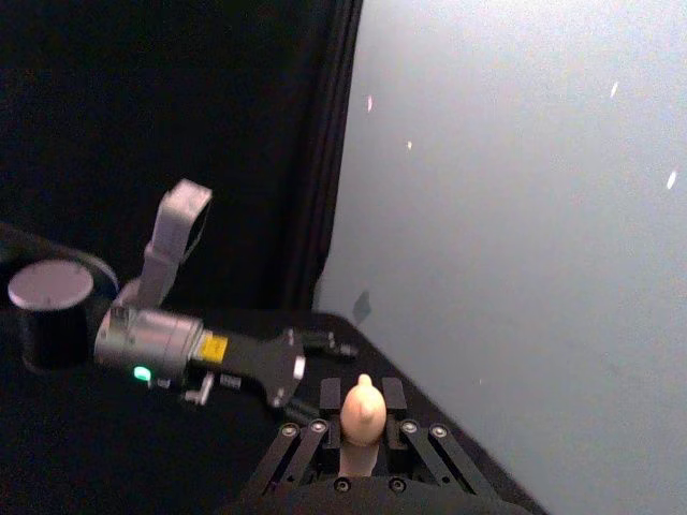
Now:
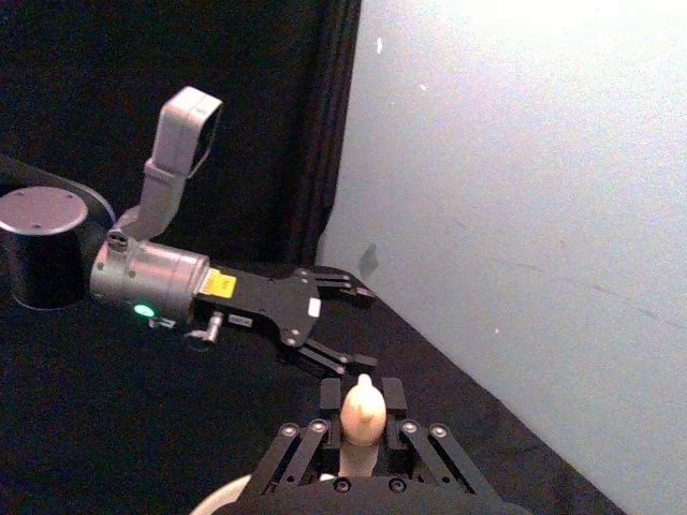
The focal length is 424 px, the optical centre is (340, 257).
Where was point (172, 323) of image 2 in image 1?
[168, 383]
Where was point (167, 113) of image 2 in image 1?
[165, 207]
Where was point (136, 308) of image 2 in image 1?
[136, 371]
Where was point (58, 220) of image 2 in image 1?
[67, 295]
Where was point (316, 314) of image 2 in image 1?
[300, 375]
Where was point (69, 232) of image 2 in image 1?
[76, 306]
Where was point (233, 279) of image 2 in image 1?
[224, 342]
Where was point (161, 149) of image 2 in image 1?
[159, 235]
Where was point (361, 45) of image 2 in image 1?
[353, 102]
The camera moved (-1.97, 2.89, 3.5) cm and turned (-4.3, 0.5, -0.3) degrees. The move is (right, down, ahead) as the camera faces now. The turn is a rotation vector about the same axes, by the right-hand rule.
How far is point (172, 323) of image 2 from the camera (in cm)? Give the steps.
Match in image 1: (168, 383)
Lens distortion: small
Corrected for the turn = (168, 383) rotated by (4.3, -0.5, 0.3) degrees = (166, 349)
Shift in y = 349 - 323 = 26 px
Pixels from centre = 349 - 257 = 92 px
Depth = (focal length * move down - pixels from centre * move ahead) / shift = (424 * 2.89 - 92 * 3.5) / 26 = (1225.36 - 322) / 26 = 903.36 / 26 = 34.7 cm
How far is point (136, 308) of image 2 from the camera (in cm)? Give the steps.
Match in image 1: (136, 371)
Lens distortion: small
Corrected for the turn = (136, 371) rotated by (4.3, -0.5, 0.3) degrees = (134, 337)
Shift in y = 337 - 308 = 29 px
Pixels from centre = 337 - 257 = 80 px
Depth = (focal length * move down - pixels from centre * move ahead) / shift = (424 * 2.89 - 80 * 3.5) / 29 = (1225.36 - 280) / 29 = 945.36 / 29 = 32.6 cm
